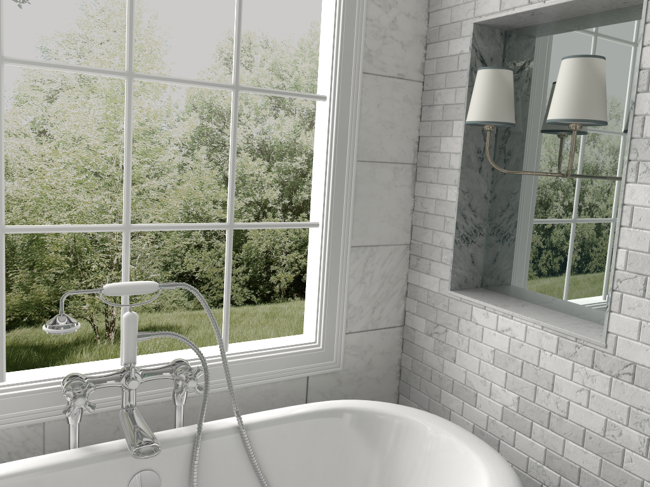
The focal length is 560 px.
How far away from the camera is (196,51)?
7035 mm

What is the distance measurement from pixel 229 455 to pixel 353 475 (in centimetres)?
48

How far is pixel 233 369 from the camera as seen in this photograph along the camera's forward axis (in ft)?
7.21

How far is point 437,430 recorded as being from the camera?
78.7 inches

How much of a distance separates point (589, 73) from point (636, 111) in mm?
178

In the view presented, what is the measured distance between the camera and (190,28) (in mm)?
6957

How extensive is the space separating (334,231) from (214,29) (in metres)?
5.55

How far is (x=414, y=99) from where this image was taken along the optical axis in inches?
97.6

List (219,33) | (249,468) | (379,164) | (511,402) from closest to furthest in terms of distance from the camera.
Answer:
(249,468) < (511,402) < (379,164) < (219,33)

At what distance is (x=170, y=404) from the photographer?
2.09m

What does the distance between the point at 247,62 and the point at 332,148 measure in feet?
18.0

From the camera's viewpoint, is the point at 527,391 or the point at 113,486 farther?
the point at 527,391

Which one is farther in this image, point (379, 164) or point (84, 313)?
point (84, 313)

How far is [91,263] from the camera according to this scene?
6.73 metres

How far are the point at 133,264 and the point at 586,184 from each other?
6.01 meters

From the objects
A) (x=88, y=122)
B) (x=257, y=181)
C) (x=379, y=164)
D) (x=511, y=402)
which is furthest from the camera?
(x=257, y=181)

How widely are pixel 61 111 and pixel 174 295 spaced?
103 inches

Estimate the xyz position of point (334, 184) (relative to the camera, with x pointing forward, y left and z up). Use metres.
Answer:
(2.32, -0.04, 0.14)

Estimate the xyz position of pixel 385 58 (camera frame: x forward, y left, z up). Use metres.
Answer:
(2.37, -0.26, 0.68)

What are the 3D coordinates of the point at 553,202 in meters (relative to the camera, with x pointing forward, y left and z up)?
(2.13, -0.87, 0.07)

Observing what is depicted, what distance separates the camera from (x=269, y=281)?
7991 mm

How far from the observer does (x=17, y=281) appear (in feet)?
20.8

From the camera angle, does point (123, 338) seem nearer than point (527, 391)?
Yes
